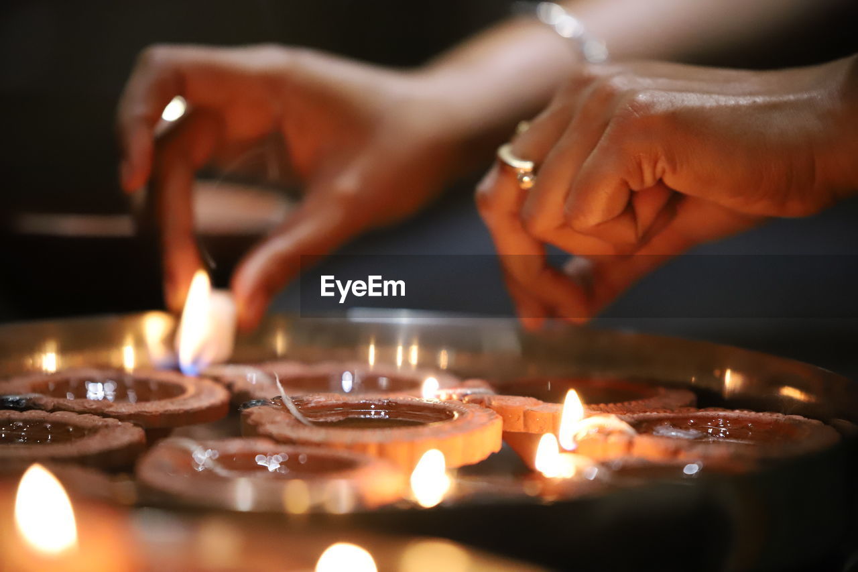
What's the camera's distance to the flame seen at x=205, y=326?
[A] 39.3 cm [B] 84.4 cm
Answer: A
Say which is more distant from the camera: the clay diya seen at x=265, y=474 or point x=308, y=327.
[A] point x=308, y=327 [B] the clay diya seen at x=265, y=474
Answer: A
What's the length of the vector from the flame seen at x=205, y=326 to the clay diya seen at x=265, y=474?
[A] 17.2 cm [B] 11.4 cm [C] 25.8 cm [D] 38.9 cm
Answer: B
At what distance from the camera does point x=797, y=481 appear?
[A] 14.4 cm [B] 26.7 cm [C] 7.8 cm
Answer: B
Determine whether point x=718, y=169 is located at a distance greater than 76 cm from the camera.
[A] Yes [B] No
Answer: B
Let me know the depth of point x=477, y=349.
[A] 78.2 cm [B] 39.6 cm
Answer: B
